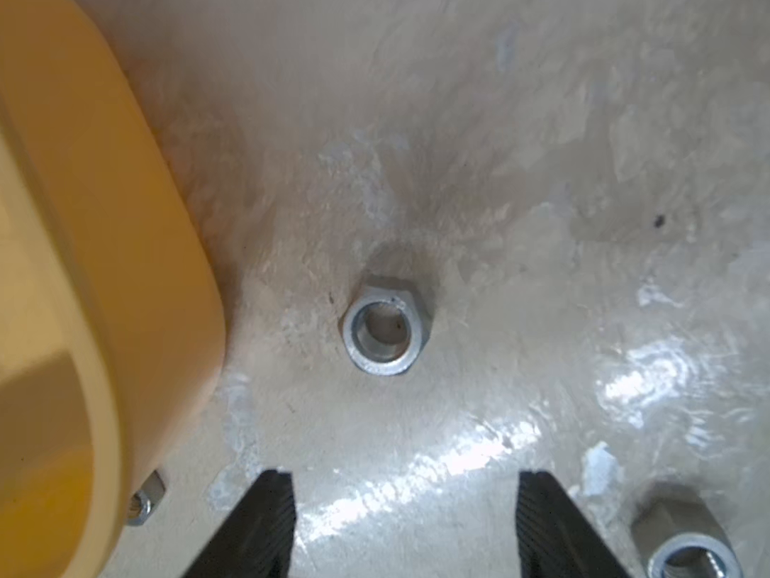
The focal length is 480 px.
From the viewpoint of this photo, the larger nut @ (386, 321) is 15.0 centimeters away.
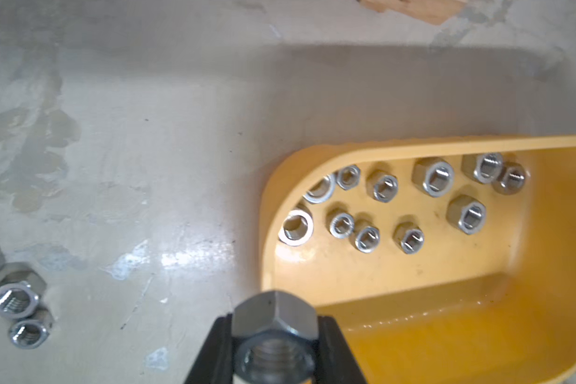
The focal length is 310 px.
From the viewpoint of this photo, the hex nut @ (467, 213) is 24.0 centimeters away.
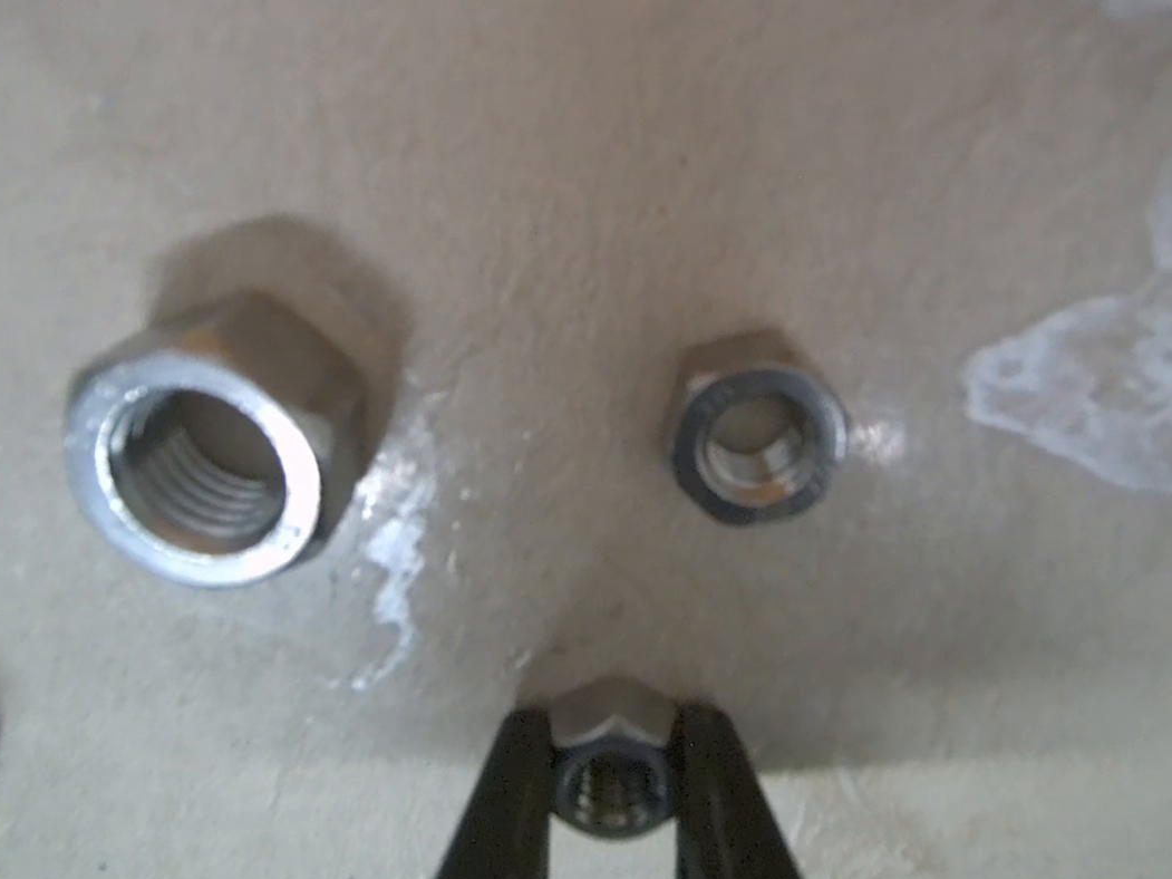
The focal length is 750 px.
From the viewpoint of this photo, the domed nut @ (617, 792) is 9.3 centimeters away.
